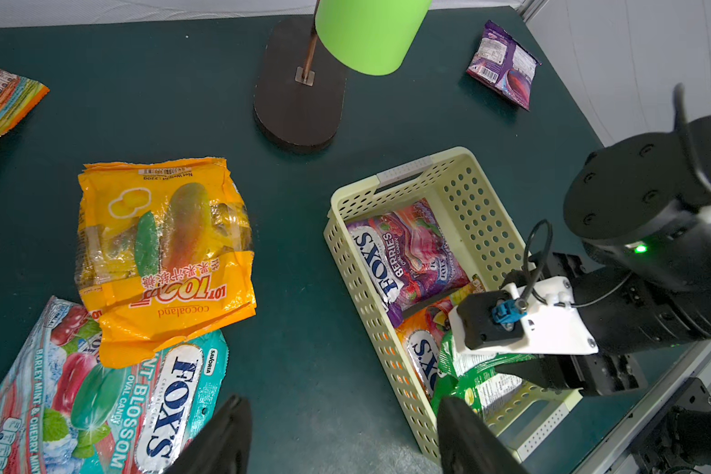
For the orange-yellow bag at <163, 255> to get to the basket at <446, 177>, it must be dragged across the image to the right.
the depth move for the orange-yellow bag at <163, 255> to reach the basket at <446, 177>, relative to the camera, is farther
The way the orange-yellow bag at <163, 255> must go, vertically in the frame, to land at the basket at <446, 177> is up.
